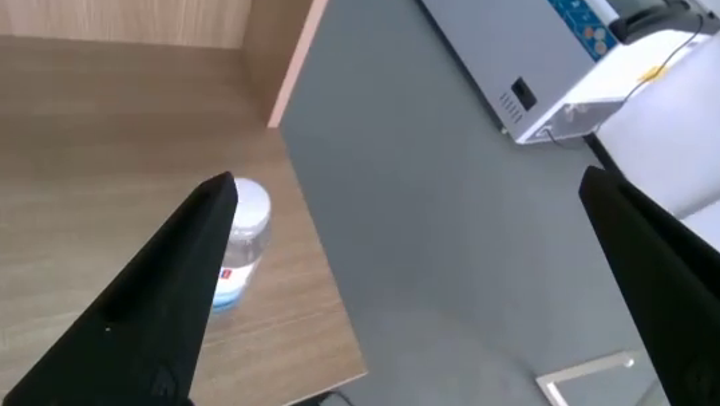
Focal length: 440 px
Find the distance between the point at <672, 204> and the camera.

Its depth is about 211.7 cm.

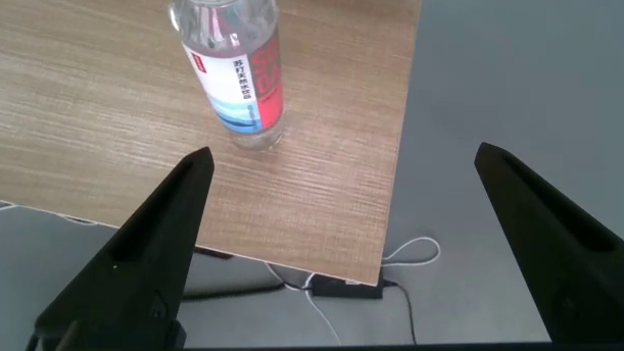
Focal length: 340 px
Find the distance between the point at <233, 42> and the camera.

Its depth is about 16.4 cm.

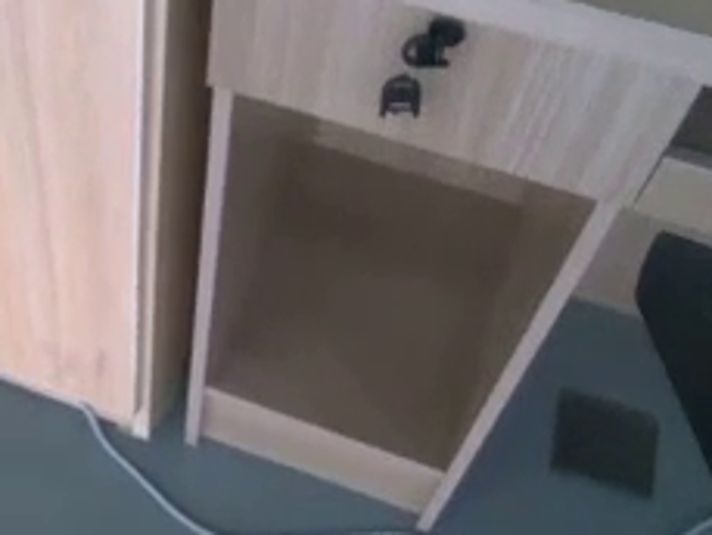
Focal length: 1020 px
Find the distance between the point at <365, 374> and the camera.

Its depth is about 108.0 cm.

